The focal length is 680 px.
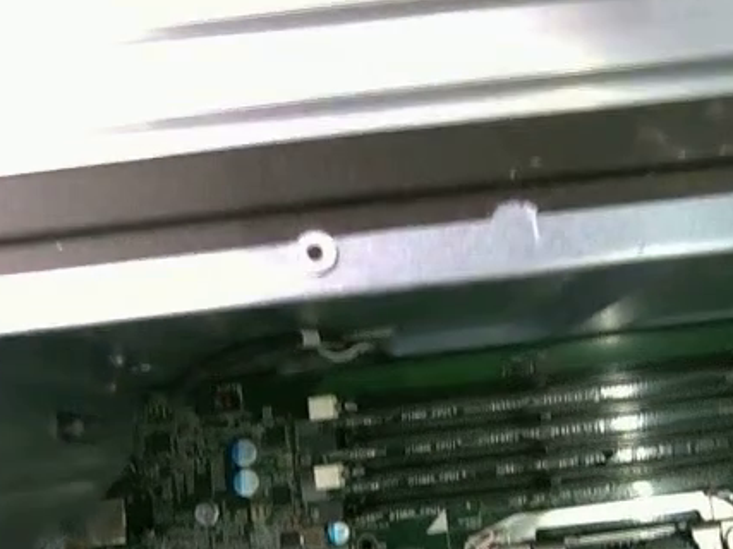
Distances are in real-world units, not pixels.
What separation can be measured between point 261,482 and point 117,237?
0.156m

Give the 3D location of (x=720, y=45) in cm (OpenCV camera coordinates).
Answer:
(14.0, -9.1, 27.6)

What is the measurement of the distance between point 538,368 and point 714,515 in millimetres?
72

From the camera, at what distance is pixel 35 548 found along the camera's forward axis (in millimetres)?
147

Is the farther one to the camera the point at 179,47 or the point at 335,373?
the point at 179,47

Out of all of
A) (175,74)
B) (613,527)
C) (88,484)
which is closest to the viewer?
(88,484)

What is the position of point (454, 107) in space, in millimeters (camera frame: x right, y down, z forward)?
(34, -64, 269)

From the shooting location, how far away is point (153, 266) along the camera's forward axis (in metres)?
0.077

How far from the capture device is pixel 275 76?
0.270 m

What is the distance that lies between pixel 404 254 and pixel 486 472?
157 mm

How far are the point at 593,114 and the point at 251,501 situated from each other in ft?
0.570

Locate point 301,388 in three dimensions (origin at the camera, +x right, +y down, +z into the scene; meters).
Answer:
(-0.021, 0.038, 0.222)

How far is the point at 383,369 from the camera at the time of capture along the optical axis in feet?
0.733

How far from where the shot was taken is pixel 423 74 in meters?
0.272

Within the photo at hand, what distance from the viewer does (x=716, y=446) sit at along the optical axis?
0.711 feet

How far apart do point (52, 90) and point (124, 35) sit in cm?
3.5

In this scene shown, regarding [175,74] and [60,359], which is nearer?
[60,359]

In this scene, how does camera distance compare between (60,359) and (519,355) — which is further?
(519,355)

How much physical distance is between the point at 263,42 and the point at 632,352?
181 millimetres

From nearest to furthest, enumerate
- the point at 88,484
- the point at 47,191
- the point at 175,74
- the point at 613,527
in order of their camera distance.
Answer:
the point at 47,191, the point at 88,484, the point at 613,527, the point at 175,74

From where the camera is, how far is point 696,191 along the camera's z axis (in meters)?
0.079

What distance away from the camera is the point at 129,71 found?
0.875 feet

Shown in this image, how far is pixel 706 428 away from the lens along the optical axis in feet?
0.716
